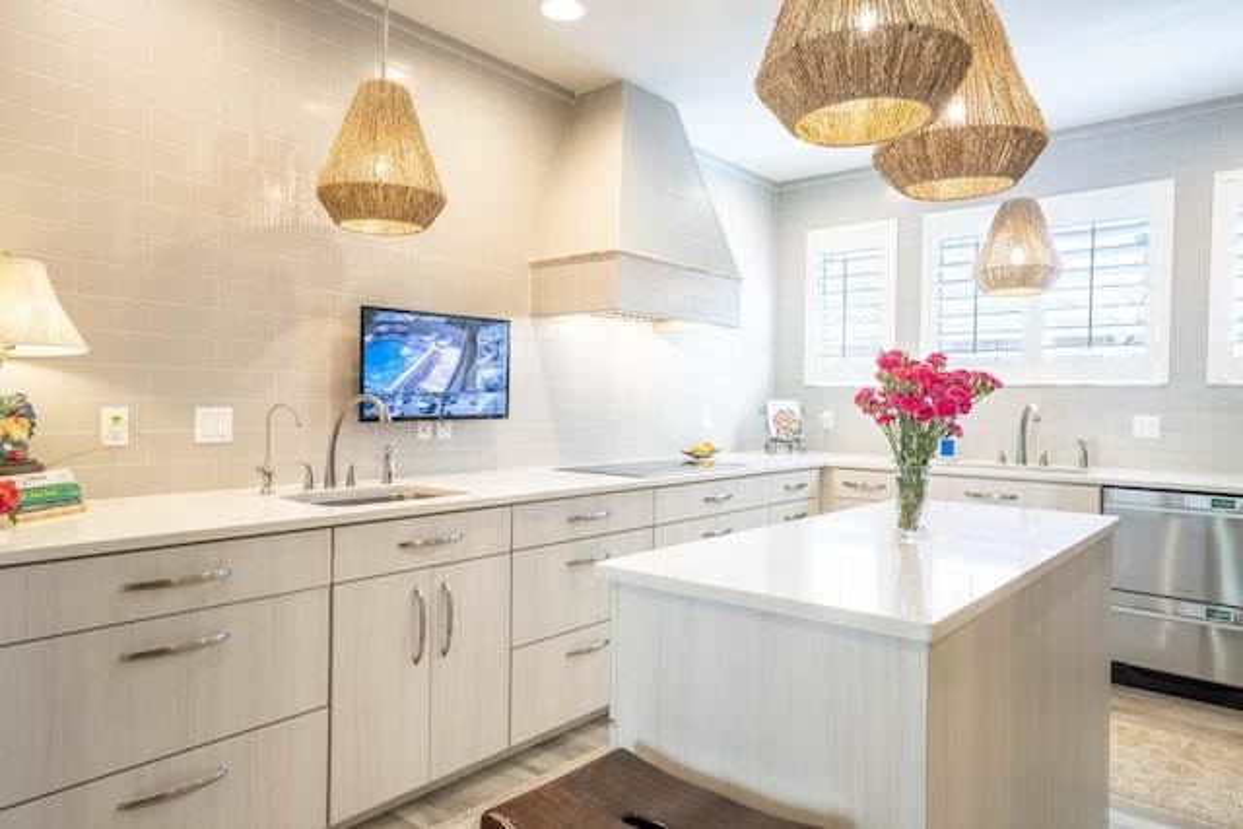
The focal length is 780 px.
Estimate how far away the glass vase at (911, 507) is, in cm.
202.3
